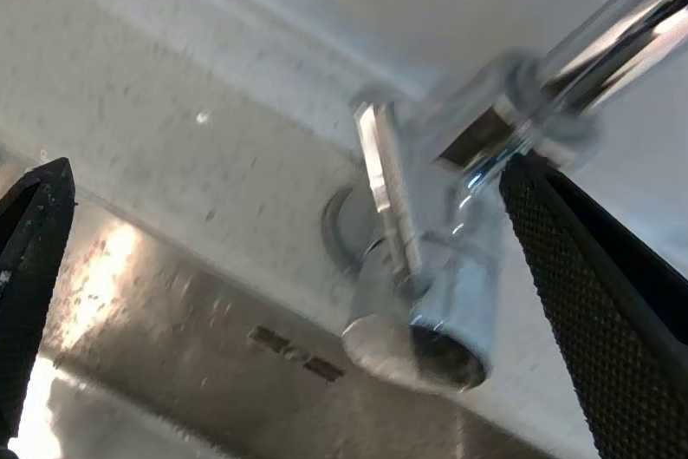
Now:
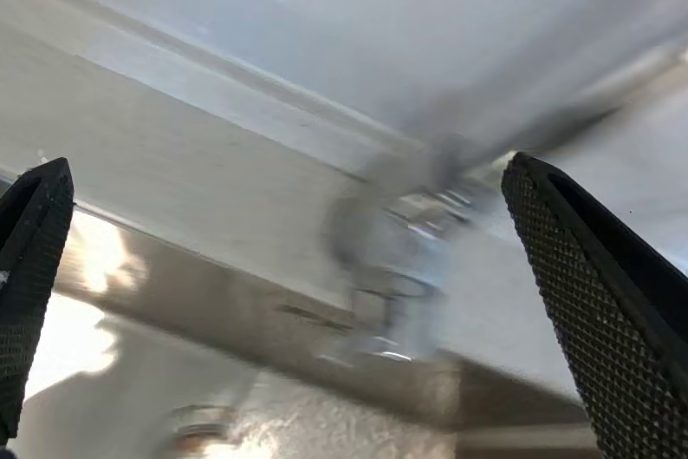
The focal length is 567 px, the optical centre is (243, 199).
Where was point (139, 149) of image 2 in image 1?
[74, 62]
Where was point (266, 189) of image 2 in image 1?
[243, 150]
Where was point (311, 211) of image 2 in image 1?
[301, 189]
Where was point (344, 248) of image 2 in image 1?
[348, 246]
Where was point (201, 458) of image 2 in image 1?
out of view
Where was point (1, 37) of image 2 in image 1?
out of view
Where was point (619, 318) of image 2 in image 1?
on the gripper
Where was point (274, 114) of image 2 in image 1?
[264, 52]
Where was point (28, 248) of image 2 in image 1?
on the gripper
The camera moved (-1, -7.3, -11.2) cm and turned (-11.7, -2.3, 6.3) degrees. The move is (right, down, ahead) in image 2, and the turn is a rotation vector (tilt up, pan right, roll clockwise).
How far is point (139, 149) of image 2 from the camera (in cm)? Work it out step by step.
Same point in image 1: (74, 62)
Lens distortion: small
Without the rotation = (74, 62) rotated by (11.7, 2.3, -6.3) degrees = (66, -46)
Disparity in y = -46 - 149 = -195 px
Pixels from centre = -46 - 199 = -245 px
Depth = (focal length * move down - pixels from centre * move ahead) / disparity = (567 * (-7.3) - (-245) * (-11.2)) / (-195) = (-4139.1 - 2744) / (-195) = -6883.1 / (-195) = 35.3 cm
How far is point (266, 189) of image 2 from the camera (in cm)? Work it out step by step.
Same point in image 1: (243, 150)
Lens distortion: small
Without the rotation = (243, 150) rotated by (11.7, 2.3, -6.3) degrees = (254, 29)
Disparity in y = 29 - 189 = -160 px
Pixels from centre = 29 - 199 = -170 px
Depth = (focal length * move down - pixels from centre * move ahead) / disparity = (567 * (-7.3) - (-170) * (-11.2)) / (-160) = (-4139.1 - 1904) / (-160) = -6043.1 / (-160) = 37.8 cm
